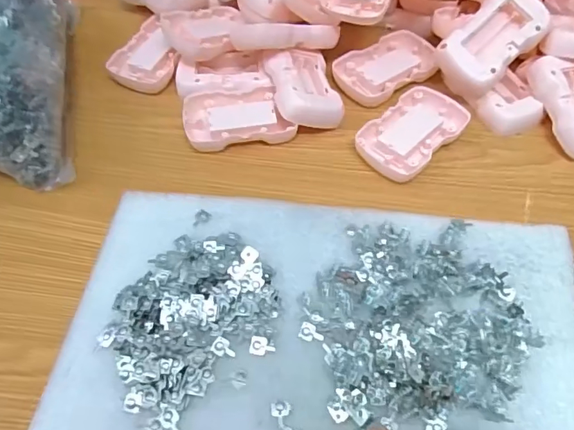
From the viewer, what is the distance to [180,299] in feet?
0.98

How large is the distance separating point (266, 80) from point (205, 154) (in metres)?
0.08

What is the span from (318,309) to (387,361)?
5.0cm

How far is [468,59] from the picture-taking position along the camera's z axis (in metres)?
0.38

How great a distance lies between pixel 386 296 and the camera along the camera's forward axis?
0.979ft

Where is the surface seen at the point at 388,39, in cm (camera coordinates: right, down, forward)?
(9.0, -15.6, 43.9)

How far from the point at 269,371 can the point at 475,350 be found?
0.12 m

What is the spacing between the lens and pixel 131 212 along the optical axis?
1.119 feet

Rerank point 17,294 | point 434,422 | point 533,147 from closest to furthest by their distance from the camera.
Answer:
point 434,422, point 17,294, point 533,147

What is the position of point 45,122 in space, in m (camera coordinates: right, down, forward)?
(-0.172, -0.066, 0.352)

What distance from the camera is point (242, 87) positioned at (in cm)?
40.4

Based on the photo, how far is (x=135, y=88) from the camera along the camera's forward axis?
42.3 centimetres

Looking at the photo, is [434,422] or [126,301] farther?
[126,301]

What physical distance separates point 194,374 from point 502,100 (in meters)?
0.31

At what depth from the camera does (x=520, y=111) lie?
15.32 inches

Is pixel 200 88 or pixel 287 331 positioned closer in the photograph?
pixel 287 331

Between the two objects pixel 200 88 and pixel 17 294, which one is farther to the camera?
pixel 200 88

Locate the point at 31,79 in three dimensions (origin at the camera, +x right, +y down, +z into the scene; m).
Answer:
(-0.182, -0.096, 0.351)

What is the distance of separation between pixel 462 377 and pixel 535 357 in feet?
0.15

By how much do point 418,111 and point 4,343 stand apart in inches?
13.13

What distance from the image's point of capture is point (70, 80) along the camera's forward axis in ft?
1.41

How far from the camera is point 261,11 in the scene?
1.404 ft

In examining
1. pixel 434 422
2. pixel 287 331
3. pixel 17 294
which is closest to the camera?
pixel 434 422
